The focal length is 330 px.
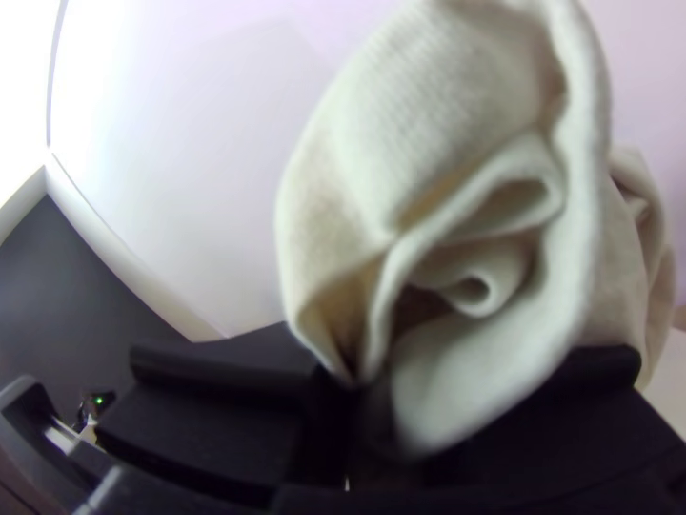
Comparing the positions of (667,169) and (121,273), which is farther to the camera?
(121,273)

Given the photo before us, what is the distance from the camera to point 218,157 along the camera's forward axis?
56.6 cm

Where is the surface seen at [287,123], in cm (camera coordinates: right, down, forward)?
(-8.9, -20.0, 46.3)

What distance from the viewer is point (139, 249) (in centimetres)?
102.5

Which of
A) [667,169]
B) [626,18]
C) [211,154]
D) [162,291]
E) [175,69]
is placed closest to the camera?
[626,18]

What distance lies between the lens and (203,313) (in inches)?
46.13

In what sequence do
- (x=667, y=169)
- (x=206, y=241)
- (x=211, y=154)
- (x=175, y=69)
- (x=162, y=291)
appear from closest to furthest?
1. (x=667, y=169)
2. (x=175, y=69)
3. (x=211, y=154)
4. (x=206, y=241)
5. (x=162, y=291)

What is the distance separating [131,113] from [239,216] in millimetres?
357

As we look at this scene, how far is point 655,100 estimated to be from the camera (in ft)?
0.753

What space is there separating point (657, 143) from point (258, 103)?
23.39 inches

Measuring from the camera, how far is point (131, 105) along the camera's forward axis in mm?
552

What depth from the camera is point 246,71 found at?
16.51 inches

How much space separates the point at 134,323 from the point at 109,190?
910 millimetres

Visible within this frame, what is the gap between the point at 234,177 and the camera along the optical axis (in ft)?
1.929

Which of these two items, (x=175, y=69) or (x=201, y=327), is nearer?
(x=175, y=69)

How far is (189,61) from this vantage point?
0.434m

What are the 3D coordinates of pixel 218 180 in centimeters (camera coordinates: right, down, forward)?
(-25.3, -14.6, 61.1)

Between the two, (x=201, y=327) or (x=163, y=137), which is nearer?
(x=163, y=137)

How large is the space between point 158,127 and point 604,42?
77.3 cm

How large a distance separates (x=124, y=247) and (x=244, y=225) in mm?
779

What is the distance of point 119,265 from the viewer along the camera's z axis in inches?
50.37

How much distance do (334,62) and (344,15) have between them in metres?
0.066

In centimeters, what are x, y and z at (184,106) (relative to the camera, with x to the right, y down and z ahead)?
(-30.3, -26.3, 50.6)
